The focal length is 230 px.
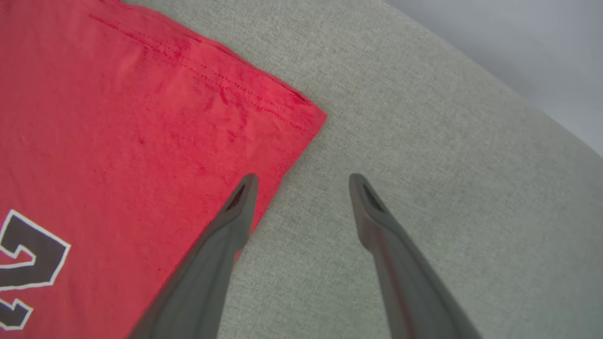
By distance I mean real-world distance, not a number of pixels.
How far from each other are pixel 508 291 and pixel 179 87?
28.4cm

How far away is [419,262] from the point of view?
6.6 centimetres

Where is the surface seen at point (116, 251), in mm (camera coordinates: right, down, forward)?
(-116, 54, 142)

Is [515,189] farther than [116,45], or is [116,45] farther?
[515,189]

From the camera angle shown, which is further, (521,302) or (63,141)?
(521,302)

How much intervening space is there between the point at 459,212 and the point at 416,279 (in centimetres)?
13.3

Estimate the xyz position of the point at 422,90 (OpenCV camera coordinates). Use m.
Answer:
(0.085, -0.053, 0.159)

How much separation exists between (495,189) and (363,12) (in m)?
0.161

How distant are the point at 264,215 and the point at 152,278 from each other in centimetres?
8.3

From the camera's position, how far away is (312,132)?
0.149 m

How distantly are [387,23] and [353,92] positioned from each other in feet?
0.183

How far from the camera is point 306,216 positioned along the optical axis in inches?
5.95

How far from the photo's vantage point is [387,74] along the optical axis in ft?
0.510

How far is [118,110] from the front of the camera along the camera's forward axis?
0.443 feet

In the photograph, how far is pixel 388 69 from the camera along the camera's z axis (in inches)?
6.12

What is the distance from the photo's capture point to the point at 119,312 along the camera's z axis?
14.6 centimetres

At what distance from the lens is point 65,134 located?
13.3cm

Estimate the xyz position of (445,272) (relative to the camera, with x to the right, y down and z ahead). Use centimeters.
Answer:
(10.7, 7.8, 16.6)

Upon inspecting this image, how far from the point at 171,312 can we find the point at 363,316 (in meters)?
0.151

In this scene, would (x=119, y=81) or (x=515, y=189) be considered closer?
(x=119, y=81)

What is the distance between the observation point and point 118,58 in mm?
134
